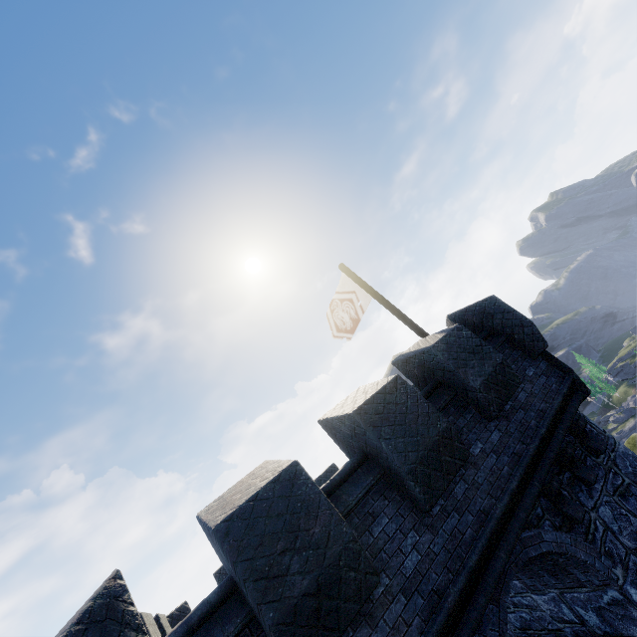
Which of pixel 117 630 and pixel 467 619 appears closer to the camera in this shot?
pixel 117 630

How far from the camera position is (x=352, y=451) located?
227 inches

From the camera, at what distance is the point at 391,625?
3.99 m

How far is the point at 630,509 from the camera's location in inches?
249

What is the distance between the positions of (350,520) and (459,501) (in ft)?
6.24

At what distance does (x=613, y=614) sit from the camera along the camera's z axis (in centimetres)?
554

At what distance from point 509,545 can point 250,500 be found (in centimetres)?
413

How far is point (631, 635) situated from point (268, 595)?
21.8ft

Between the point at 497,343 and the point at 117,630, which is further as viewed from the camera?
the point at 497,343

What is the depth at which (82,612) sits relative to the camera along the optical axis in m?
3.46

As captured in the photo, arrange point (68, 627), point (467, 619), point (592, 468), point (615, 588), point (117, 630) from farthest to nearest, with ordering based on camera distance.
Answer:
point (592, 468), point (615, 588), point (467, 619), point (117, 630), point (68, 627)

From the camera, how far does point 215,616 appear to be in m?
3.76

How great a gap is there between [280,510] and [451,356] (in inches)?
177

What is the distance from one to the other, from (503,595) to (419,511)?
1.70 meters

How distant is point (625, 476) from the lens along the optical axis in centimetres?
682

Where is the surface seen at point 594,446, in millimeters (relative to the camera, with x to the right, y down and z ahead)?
(6064, 2808, 6992)

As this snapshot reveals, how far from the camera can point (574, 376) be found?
7781 millimetres

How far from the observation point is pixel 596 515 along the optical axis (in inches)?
240

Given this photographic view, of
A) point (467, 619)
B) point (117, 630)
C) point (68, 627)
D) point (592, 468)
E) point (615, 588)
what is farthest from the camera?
point (592, 468)

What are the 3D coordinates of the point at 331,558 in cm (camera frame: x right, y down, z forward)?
(16, 294, 390)

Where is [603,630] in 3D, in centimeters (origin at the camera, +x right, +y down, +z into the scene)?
(520, 569, 580)

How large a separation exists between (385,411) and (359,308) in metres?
5.88
